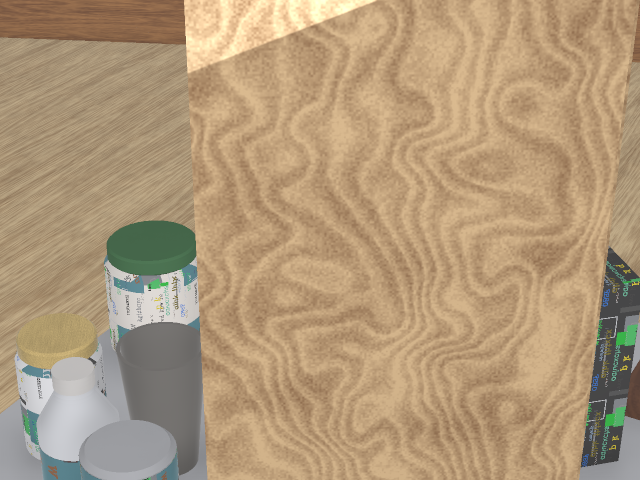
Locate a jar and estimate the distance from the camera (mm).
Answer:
(151, 276), 1113 mm

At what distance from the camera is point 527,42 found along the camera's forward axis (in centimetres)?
70.6

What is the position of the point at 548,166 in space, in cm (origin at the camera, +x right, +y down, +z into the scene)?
(13.4, -4.3, 74.3)

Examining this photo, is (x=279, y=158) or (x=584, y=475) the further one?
(x=584, y=475)

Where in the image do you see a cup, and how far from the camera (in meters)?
(165,387), 0.967 meters

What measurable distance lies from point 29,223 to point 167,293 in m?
1.864

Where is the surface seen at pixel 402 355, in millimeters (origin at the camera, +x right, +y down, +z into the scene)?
(52, 73, 798)

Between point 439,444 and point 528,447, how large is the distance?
6.0cm

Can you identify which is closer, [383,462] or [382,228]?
[382,228]

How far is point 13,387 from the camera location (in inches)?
91.72

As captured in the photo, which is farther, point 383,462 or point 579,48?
point 383,462

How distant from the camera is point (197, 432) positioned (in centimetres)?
101.6

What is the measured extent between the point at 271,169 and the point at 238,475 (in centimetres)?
22.2

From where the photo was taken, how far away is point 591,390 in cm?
99.5

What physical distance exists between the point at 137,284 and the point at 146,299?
0.054 feet

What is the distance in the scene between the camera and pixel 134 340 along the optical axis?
3.312 feet

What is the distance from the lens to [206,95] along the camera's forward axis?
70.5 centimetres

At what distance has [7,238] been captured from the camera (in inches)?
111.81

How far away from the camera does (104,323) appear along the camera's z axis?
2526 millimetres
